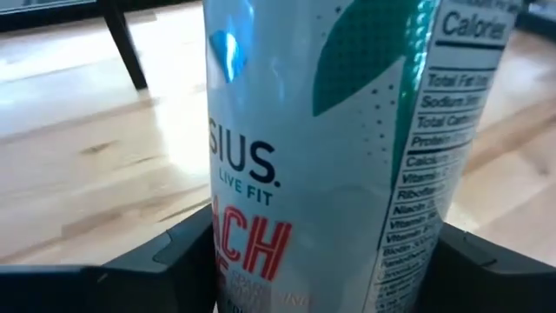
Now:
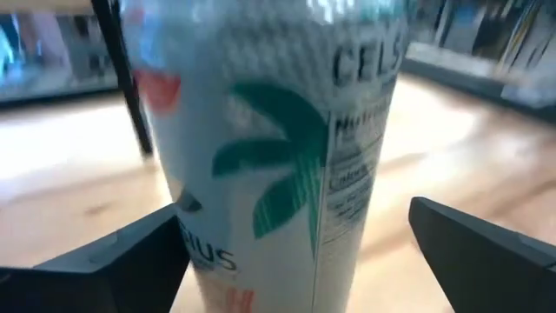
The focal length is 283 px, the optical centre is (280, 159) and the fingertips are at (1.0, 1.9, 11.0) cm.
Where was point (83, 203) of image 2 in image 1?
[81, 141]
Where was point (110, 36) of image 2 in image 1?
out of view
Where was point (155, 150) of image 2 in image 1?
[149, 82]
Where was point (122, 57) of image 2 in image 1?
out of view
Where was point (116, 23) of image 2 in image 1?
out of view
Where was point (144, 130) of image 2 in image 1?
[135, 59]
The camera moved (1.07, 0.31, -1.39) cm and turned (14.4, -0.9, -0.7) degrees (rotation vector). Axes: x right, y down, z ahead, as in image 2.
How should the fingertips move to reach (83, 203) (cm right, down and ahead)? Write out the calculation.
In image 1: (81, 141)
Lens distortion: small
Without the rotation = (81, 141) rotated by (-14.4, 0.9, 0.7) degrees = (85, 210)
Parallax in y = 210 - 203 = 7 px, too small to triangulate
Depth ~ 23.3 cm
Right of the camera ~ -16.4 cm
Down from the camera ~ 3.6 cm
From the fingertips = (right, down, depth) - fingertips = (-16.4, 3.6, 23.3) - (1.0, 1.9, 11.0) = (-17.4, 1.7, 12.3) cm
Is that point where the fingertips would close? no
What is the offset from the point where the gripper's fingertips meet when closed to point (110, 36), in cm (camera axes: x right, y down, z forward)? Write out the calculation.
In image 1: out of view, so can't triangulate
Depth ~ 22.3 cm
Right of the camera ~ -13.6 cm
Down from the camera ~ -9.9 cm
From the fingertips = (right, down, depth) - fingertips = (-13.6, -9.9, 22.3) - (1.0, 1.9, 11.0) = (-14.6, -11.8, 11.3) cm
Is that point where the fingertips would close? no
